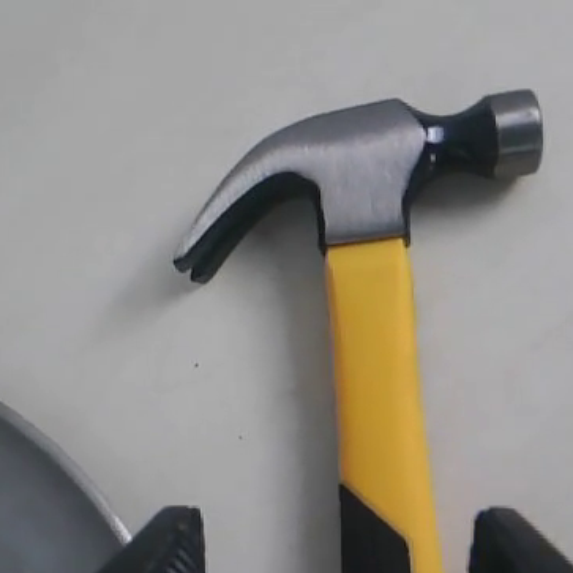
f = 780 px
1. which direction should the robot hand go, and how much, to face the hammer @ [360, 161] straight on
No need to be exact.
1 centimeter to the right and 4 centimeters up
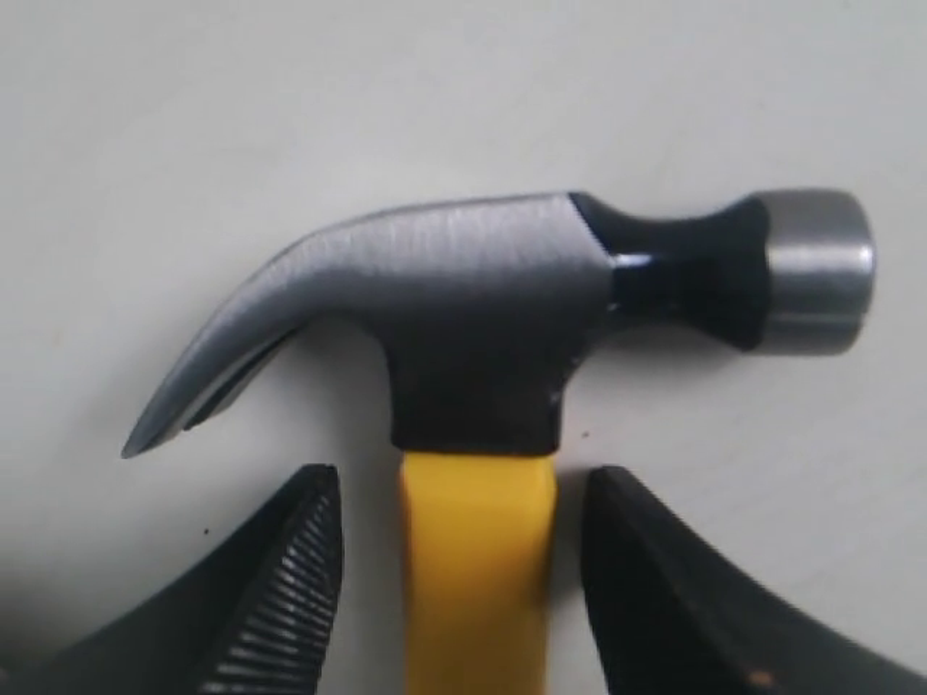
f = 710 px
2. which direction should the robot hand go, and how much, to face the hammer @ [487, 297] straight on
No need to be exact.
0 centimeters to the right and 4 centimeters up
